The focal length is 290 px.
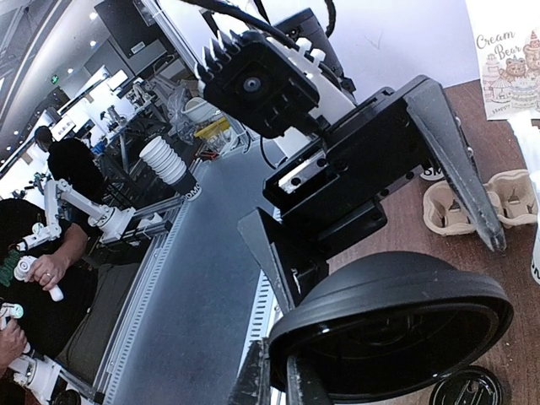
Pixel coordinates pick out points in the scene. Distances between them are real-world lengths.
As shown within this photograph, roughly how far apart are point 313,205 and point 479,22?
518 millimetres

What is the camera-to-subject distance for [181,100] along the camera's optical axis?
105.0cm

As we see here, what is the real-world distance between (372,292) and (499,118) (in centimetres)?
65.5

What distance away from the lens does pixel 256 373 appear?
0.228 ft

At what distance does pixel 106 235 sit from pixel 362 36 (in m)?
1.10

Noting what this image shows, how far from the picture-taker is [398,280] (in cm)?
6.3

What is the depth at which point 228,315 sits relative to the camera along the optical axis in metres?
0.51

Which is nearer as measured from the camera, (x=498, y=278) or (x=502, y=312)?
(x=502, y=312)

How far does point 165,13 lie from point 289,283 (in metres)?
0.91

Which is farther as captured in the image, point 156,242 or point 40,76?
point 40,76

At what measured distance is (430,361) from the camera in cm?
9.8

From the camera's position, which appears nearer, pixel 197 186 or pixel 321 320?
pixel 321 320

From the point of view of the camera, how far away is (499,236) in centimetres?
7.7

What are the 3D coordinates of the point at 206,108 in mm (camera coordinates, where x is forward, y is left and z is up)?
(1008, 252, 342)

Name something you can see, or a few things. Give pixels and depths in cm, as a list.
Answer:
- cardboard carrier (447, 215): 41.8 cm

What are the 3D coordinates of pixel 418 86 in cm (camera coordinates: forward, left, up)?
(11.8, -7.0, 5.5)

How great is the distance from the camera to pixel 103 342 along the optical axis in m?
0.62

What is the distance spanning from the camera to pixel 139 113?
358.7 centimetres
